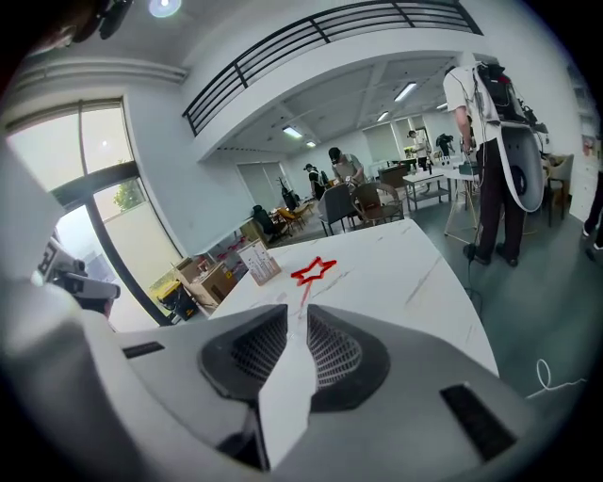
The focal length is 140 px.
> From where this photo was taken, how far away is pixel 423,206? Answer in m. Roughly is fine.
approximately 2.00 meters
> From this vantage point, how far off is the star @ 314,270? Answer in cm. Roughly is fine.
approximately 45 centimeters
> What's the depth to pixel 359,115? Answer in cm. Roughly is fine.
approximately 374 centimeters
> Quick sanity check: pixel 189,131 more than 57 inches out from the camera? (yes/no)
yes
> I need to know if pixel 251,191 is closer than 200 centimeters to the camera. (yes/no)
no
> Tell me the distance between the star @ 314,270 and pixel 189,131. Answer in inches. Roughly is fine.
approximately 155 inches
